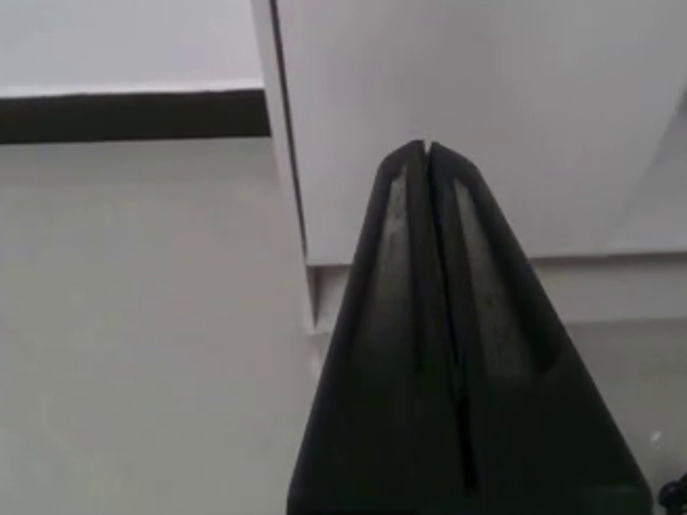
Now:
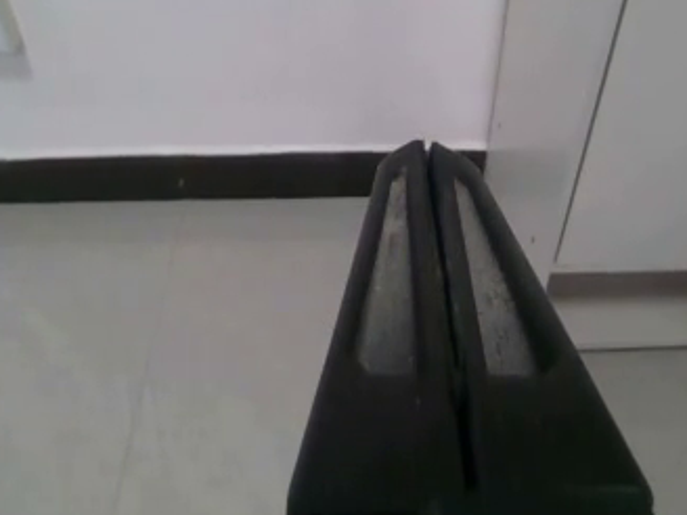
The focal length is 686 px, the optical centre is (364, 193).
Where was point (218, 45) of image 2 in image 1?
out of view
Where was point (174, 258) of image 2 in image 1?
out of view
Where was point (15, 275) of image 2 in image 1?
out of view
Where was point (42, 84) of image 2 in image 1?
out of view
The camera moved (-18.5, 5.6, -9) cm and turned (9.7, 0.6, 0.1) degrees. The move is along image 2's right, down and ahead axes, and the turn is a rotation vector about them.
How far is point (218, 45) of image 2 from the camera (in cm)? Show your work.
Same point in image 1: out of view, so can't triangulate
Estimated depth ≈ 60.5 cm
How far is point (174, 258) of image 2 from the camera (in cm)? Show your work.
Same point in image 1: out of view, so can't triangulate
Estimated depth ≈ 65.6 cm
